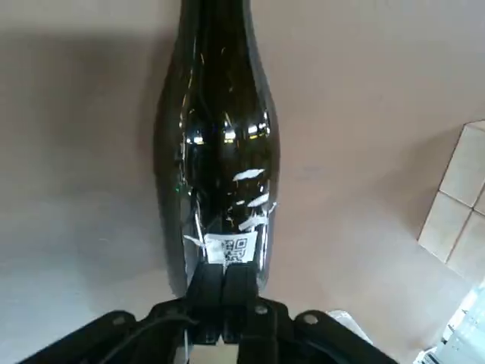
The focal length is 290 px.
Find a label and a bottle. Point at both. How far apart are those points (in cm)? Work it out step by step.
Label: at (233, 248), depth ≈ 18.6 cm
Bottle: at (216, 147), depth ≈ 16.1 cm
Difference across the image ≈ 6.1 cm
Depth difference = 18.6 - 16.1 = 2.5 cm
Total distance = √(difference across the image² + depth difference²) = √(6.1² + 2.5²) = 6.6 cm
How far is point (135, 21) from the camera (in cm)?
17.8
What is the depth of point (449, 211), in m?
0.400
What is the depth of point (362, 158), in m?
0.318
